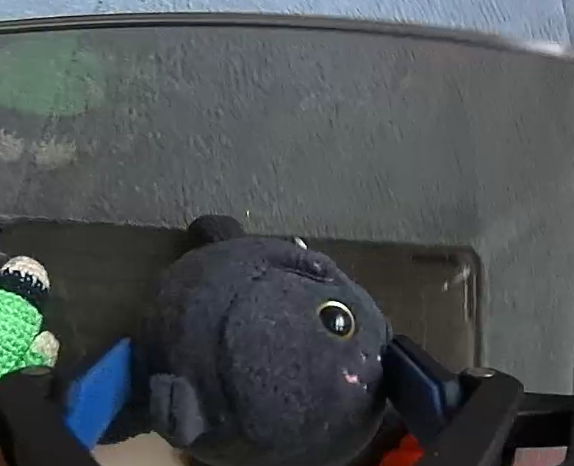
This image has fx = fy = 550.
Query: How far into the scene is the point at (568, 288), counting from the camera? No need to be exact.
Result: about 23 cm
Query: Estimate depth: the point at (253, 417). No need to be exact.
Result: about 11 cm
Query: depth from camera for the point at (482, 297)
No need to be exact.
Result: about 23 cm
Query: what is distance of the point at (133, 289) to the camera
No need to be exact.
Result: about 24 cm
